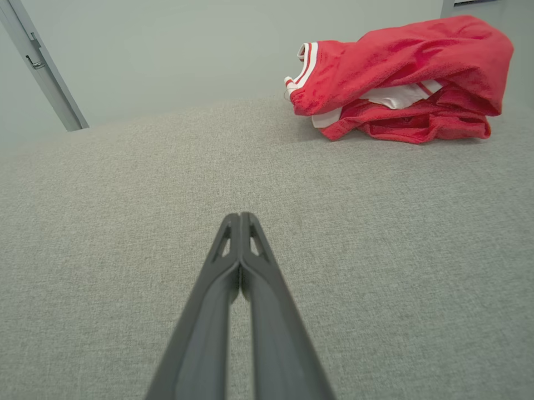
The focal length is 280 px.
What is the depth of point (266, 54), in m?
0.669
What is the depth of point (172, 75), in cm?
70.1
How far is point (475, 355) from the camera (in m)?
0.141
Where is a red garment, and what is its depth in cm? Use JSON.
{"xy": [451, 50], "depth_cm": 22.4}
